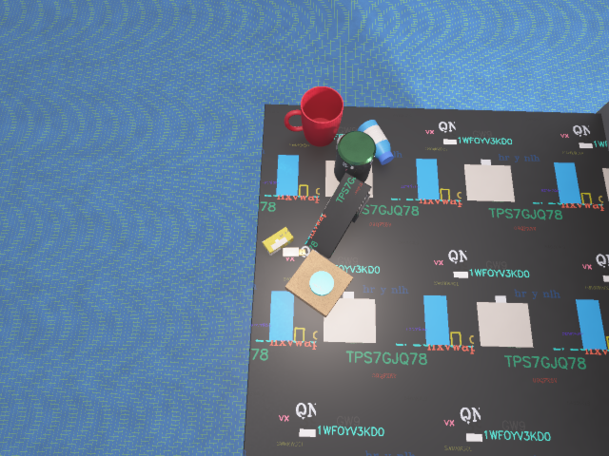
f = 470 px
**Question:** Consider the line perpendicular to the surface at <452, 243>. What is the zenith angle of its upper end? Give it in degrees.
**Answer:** 0°

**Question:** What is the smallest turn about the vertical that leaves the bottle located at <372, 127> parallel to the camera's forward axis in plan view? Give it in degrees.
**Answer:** 28°

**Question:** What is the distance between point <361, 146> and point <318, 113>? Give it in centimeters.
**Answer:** 17.4 centimetres

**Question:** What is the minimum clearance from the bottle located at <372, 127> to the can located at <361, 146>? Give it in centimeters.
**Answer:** 1.5 centimetres

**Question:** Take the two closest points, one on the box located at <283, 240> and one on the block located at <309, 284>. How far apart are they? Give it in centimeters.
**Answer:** 4.5 centimetres

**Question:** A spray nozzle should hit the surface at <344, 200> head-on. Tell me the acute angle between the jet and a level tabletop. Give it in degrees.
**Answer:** 60°

